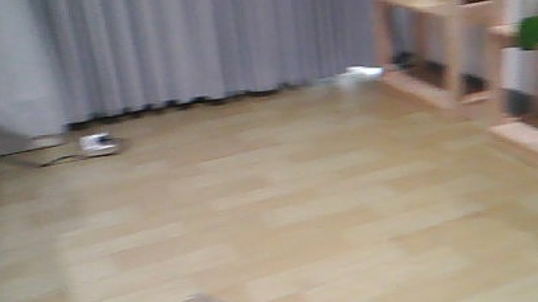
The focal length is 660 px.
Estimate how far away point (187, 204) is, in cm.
217.8
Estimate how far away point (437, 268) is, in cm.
172.7
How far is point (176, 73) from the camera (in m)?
3.20
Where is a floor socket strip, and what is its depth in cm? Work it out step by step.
Location: (94, 145)
Edge pixels: (80, 147), (119, 142)
Apparent size = √((119 - 80)² + (147 - 142)²) = 39 px
Physical size ≈ 16.4 cm
Distance from the camera = focal length · physical size / apparent size = 660 · 16.4 / 39 = 277.5 cm
